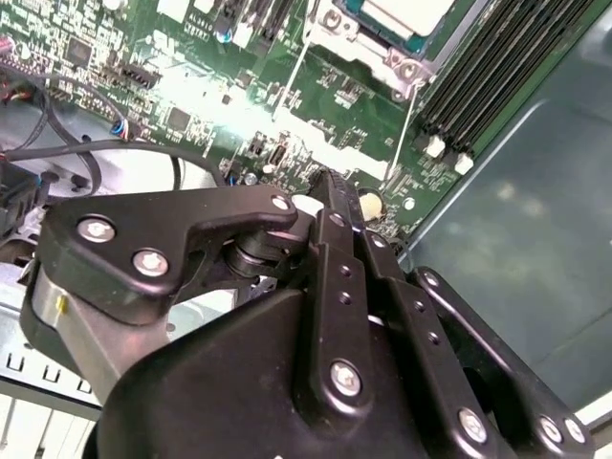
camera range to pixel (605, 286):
13.0 cm
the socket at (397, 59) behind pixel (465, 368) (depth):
8.7 cm
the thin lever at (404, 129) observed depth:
21.8 cm
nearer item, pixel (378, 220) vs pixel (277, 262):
Pixel (277, 262)
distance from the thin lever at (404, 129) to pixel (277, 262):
13.8 cm
